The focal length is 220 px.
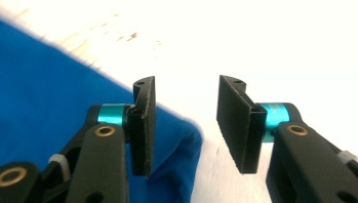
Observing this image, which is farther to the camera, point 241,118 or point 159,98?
point 159,98

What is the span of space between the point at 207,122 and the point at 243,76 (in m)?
0.06

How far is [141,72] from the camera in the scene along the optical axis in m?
0.21

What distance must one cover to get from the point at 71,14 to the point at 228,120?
0.26 m

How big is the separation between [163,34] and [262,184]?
0.566ft

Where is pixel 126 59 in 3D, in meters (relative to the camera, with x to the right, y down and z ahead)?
(-0.053, -0.043, 0.221)

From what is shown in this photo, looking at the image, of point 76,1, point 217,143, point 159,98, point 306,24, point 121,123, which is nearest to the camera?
point 121,123

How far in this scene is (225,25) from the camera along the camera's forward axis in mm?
248

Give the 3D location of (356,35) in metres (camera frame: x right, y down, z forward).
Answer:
(0.177, -0.066, 0.231)

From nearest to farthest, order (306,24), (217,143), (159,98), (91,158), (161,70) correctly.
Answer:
(91,158) < (217,143) < (159,98) < (161,70) < (306,24)

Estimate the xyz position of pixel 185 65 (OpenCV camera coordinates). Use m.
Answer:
(0.006, -0.035, 0.214)

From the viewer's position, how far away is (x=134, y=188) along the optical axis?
14.1 centimetres

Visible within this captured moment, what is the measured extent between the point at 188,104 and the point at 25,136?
13.4 cm

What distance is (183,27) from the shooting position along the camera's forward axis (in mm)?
248

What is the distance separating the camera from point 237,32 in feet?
0.79

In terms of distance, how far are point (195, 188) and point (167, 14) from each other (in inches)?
7.82

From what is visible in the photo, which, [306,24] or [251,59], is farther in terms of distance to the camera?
[306,24]

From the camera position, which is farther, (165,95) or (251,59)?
(251,59)

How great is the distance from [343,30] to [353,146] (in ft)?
0.44

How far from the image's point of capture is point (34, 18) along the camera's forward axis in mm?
271

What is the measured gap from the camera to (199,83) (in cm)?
20.0

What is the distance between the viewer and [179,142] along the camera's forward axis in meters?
0.16

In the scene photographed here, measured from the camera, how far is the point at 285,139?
6.8cm
